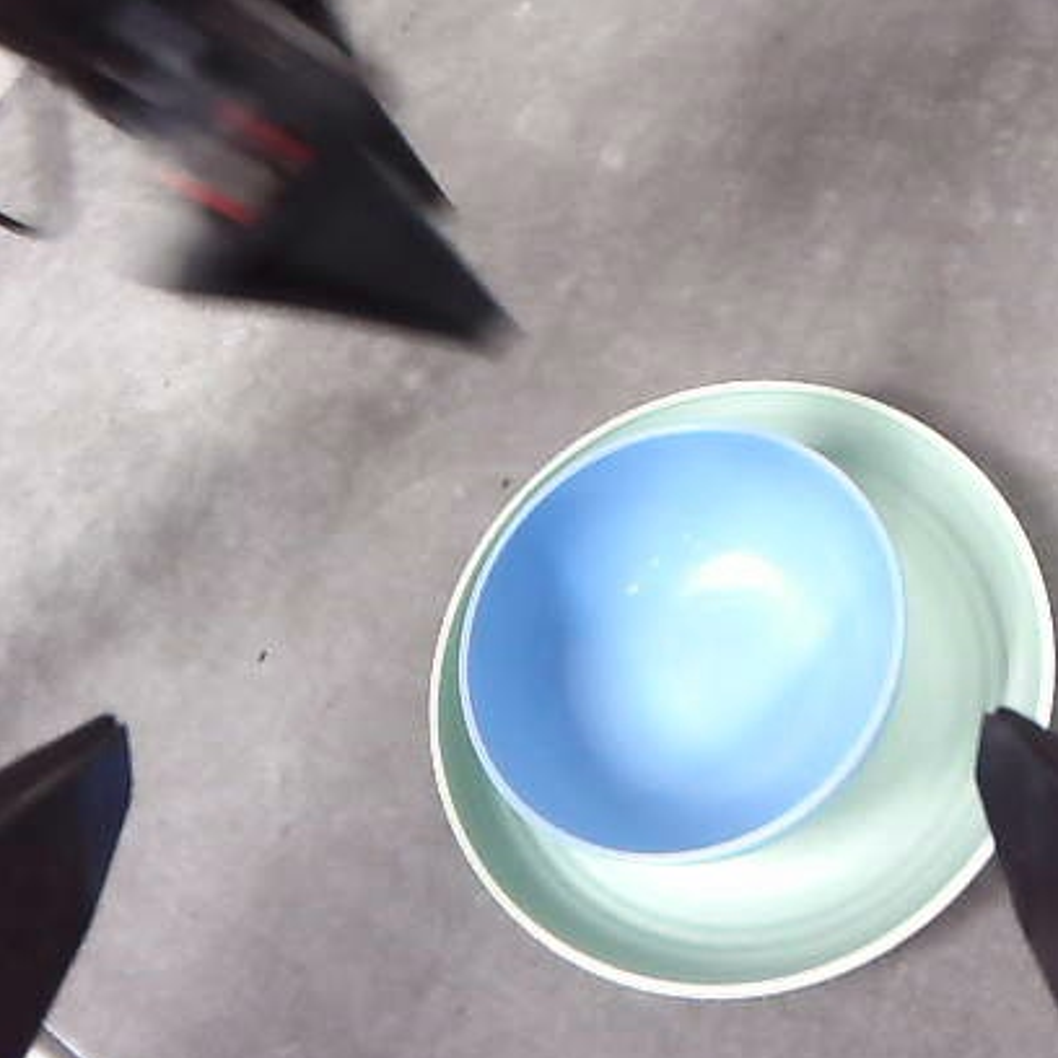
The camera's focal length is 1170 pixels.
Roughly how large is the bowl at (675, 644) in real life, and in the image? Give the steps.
Actual span ≈ 13.1 cm
Edge pixels: (465, 643), (901, 643)
Apparent span = 901 - 465 = 436 px
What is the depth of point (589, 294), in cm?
49.3
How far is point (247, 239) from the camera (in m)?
0.280
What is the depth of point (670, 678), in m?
0.387
